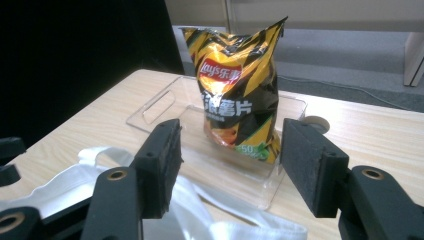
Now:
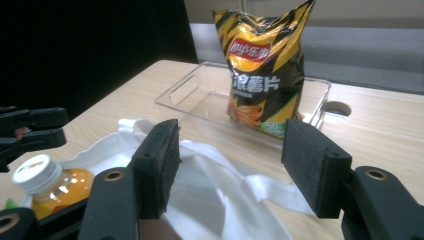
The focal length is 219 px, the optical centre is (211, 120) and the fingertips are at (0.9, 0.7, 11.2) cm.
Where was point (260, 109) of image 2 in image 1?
[234, 132]
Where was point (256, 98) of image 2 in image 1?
[229, 122]
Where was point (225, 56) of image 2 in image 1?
[196, 76]
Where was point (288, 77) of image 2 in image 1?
[261, 101]
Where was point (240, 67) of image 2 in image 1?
[211, 90]
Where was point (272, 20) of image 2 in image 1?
[244, 38]
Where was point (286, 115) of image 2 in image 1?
[261, 137]
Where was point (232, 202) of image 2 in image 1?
out of view
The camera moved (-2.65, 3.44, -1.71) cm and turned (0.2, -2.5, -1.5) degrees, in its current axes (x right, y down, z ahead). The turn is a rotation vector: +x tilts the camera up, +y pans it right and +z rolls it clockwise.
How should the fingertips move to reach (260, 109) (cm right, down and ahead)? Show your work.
Match in image 1: (234, 132)
Lens distortion: small
With the camera's turn undone = (234, 132) rotated by (-0.2, 2.5, 1.5) degrees = (243, 134)
Parallax in y = 134 − 109 = 25 px
Pixels from centre = 134 − 120 = 14 px
Depth = (focal length × move down − pixels from centre × move ahead) / parallax = (219 × 3.44 − 14 × (-1.71)) / 25 = (753.36 − (-23.94)) / 25 = 777.3 / 25 = 31.1 cm
Right of the camera = (x − centre x) × depth / focal length = (260 − 211) × 31.1 / 219 = 7.0 cm
Down from the camera = (y − centre y) × depth / focal length = (109 − 120) × 31.1 / 219 = -1.6 cm
Offset = (right, down, depth) − fingertips = (7.0, -1.6, 31.1) − (0.9, 0.7, 11.2) = (6.1, -2.3, 19.9) cm
Between the fingers? no
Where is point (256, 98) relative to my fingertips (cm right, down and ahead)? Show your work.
Match in image 1: (229, 122)
Lens distortion: small
With the camera's turn undone = (229, 122) rotated by (-0.2, 2.5, 1.5) degrees = (239, 123)
Parallax in y = 123 − 98 = 25 px
Pixels from centre = 123 − 120 = 3 px
Depth = (focal length × move down − pixels from centre × move ahead) / parallax = (219 × 3.44 − 3 × (-1.71)) / 25 = (753.36 − (-5.13)) / 25 = 758.49 / 25 = 30.3 cm
Right of the camera = (x − centre x) × depth / focal length = (256 − 211) × 30.3 / 219 = 6.2 cm
Down from the camera = (y − centre y) × depth / focal length = (98 − 120) × 30.3 / 219 = -3.0 cm
Offset = (right, down, depth) − fingertips = (6.2, -3.0, 30.3) − (0.9, 0.7, 11.2) = (5.3, -3.7, 19.1) cm
Between the fingers? no
